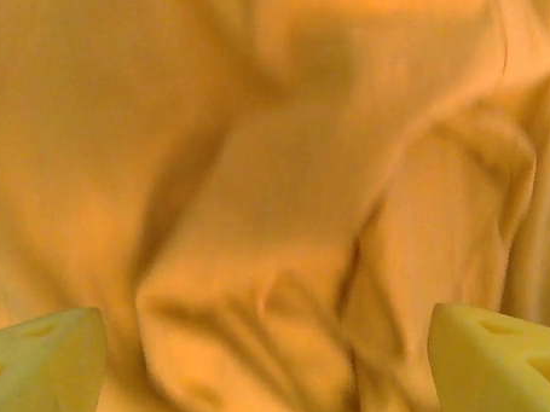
<question>Question for the scene: gripper goes 230 mm ahead in its facing direction — is the t-shirt at [261, 111] still beyond it? Return a boolean.</question>
<answer>false</answer>
<question>If I want the fingers aimed exactly at the t-shirt at [261, 111], how do I shift them without going forward, in millimetres?</question>
<answer>left 1 mm, up 8 mm</answer>
